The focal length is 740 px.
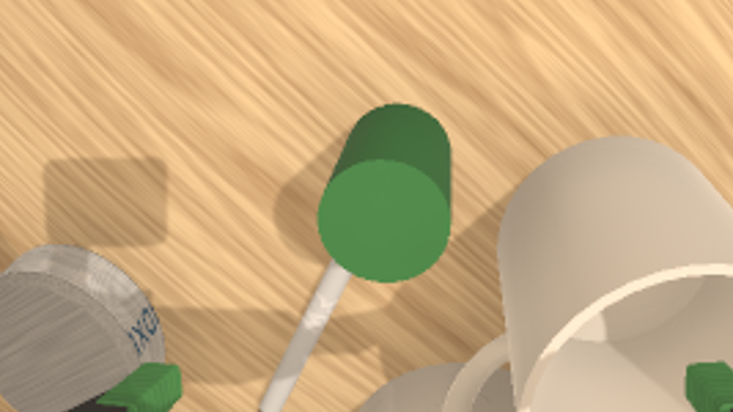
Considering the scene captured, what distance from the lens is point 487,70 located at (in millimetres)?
259

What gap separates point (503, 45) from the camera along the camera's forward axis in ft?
0.835

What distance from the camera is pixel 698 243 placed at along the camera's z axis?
17.7 cm

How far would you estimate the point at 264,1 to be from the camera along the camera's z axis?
0.847 ft

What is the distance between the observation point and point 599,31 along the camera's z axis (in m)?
0.248

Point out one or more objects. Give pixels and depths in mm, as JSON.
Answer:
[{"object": "cylinder", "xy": [388, 196], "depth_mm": 214}, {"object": "pen", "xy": [303, 344], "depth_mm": 301}, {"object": "mug", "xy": [641, 344], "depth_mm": 283}, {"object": "can", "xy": [61, 330], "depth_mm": 283}]

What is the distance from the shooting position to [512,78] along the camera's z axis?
259 mm

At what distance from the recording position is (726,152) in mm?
259

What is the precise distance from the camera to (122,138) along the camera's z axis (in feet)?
0.937
